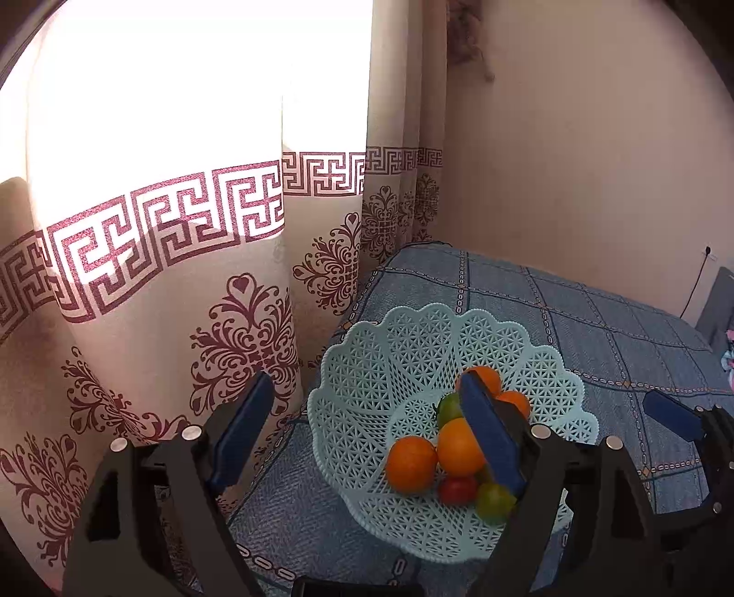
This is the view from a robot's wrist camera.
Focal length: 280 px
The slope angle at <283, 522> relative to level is 0°.
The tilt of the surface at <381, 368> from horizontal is 43°.
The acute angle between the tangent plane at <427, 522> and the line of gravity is 48°.
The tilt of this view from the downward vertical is 56°.
